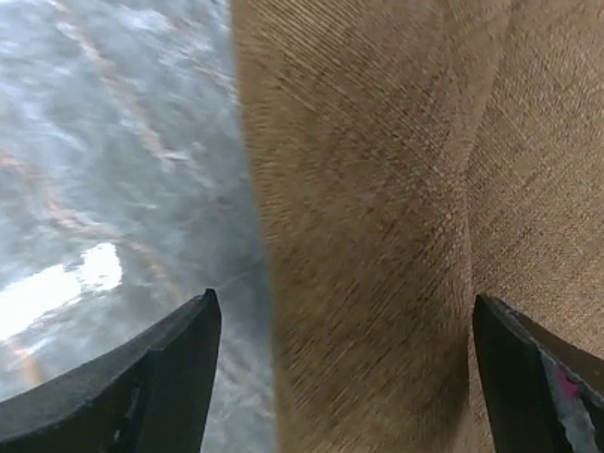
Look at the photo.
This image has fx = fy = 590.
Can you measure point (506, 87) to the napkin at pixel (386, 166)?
4.8 centimeters
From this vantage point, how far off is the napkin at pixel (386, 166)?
13.0 centimeters
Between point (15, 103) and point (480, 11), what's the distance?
11.3 centimeters
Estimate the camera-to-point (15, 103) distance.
14.0 centimeters
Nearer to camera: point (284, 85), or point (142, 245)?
Point (284, 85)
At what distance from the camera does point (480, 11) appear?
14.3 centimeters
